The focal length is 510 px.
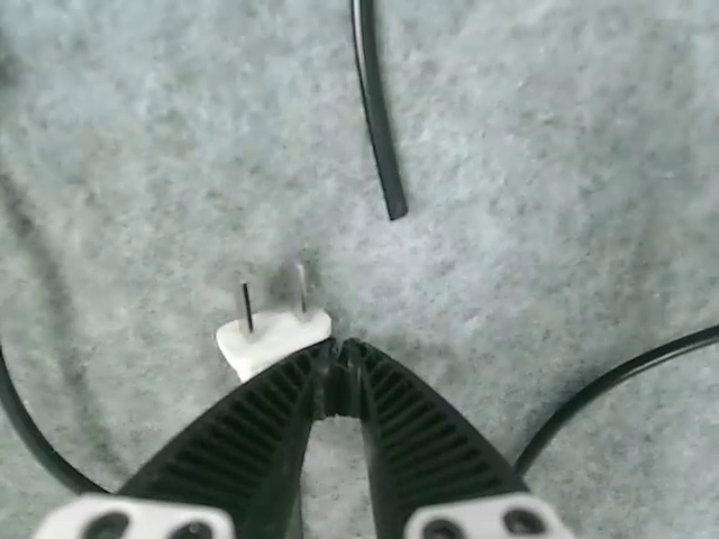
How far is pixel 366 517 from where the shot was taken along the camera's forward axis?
151 millimetres

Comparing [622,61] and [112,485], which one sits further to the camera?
[112,485]

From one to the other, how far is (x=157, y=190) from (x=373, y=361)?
2.34 inches

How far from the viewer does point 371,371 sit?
113mm

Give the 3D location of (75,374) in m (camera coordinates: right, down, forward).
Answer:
(-0.072, 0.026, 0.124)

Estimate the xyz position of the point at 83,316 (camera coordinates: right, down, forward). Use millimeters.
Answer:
(-66, 11, 117)

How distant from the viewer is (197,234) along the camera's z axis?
0.360 ft

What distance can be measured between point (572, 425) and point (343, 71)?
0.111 metres

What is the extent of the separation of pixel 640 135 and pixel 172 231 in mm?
102

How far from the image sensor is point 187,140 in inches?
3.99

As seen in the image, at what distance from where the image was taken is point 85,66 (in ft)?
0.310

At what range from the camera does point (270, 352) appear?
4.64 inches

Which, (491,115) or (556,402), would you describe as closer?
(491,115)

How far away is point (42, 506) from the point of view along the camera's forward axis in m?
0.142

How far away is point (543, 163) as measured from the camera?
0.355 feet

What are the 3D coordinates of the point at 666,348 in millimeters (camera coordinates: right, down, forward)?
(75, 20, 129)

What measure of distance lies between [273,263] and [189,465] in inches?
1.80

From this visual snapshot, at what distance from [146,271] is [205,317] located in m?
0.016

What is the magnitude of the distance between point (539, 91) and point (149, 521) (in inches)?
3.97

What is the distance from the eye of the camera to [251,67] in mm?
96

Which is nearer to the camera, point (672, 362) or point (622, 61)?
point (622, 61)
